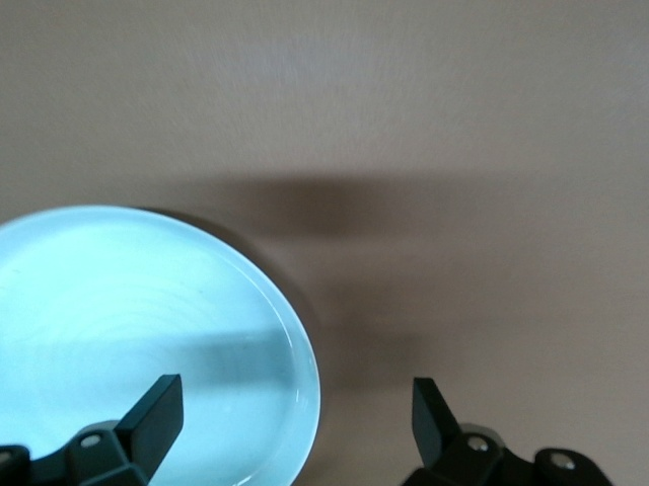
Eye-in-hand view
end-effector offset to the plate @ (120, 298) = 9 centimetres left, 3 centimetres up, 3 centimetres forward.
